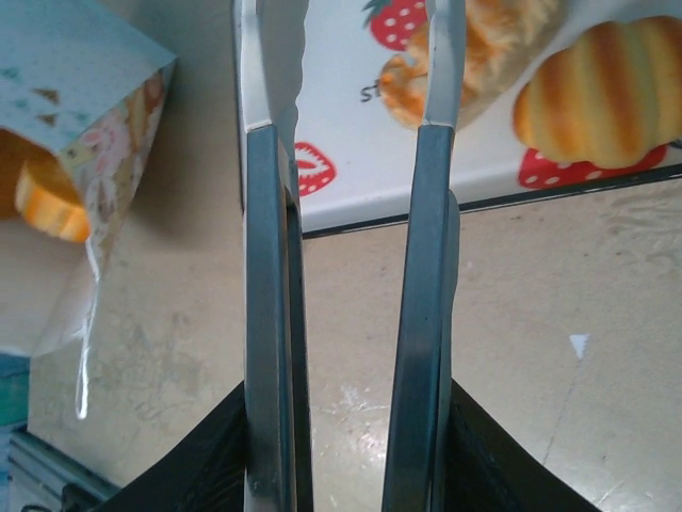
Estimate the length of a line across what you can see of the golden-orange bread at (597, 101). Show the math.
Physical span ~ 6.5 cm
Endpoints: (597, 26), (597, 165)
Span in the image = 165 - 26 = 139 px
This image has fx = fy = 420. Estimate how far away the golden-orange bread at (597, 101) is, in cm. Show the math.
Distance from the camera = focal length * physical span / span in the image = 420 * 6.5 / 139 = 19.6 cm
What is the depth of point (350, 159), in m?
0.321
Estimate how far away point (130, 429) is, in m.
0.490
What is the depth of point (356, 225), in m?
0.305
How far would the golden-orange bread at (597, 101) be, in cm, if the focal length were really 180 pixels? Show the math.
Distance from the camera = focal length * physical span / span in the image = 180 * 6.5 / 139 = 8.4 cm
